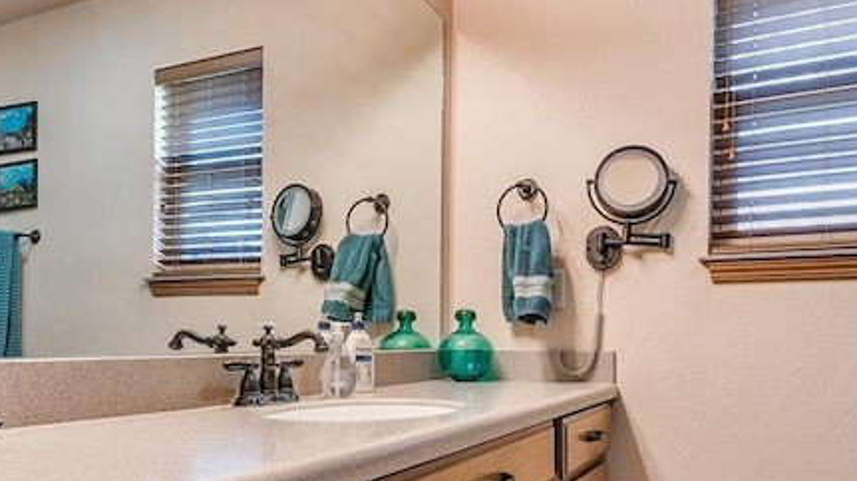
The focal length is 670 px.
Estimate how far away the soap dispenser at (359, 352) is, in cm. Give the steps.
Edges: (359, 313), (362, 392)
True span ~ 20.3 cm
Span in pixels = sqrt((362 - 359)**2 + (392 - 313)**2) = 79 px
Distance = focal length * true span / span in pixels = 670 * 20.3 / 79 = 172.2 cm
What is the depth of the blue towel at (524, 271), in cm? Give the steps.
Edges: (528, 221), (528, 323)
True span ~ 29.9 cm
Span in pixels = 323 - 221 = 102 px
Distance = focal length * true span / span in pixels = 670 * 29.9 / 102 = 196.4 cm
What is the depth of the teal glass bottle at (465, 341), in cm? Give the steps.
Edges: (465, 308), (465, 382)
True span ~ 21.9 cm
Span in pixels = 382 - 308 = 74 px
Distance = focal length * true span / span in pixels = 670 * 21.9 / 74 = 198.3 cm
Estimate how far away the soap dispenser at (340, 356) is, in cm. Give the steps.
Edges: (338, 322), (338, 398)
True span ~ 17.6 cm
Span in pixels = 398 - 322 = 76 px
Distance = focal length * true span / span in pixels = 670 * 17.6 / 76 = 155.2 cm
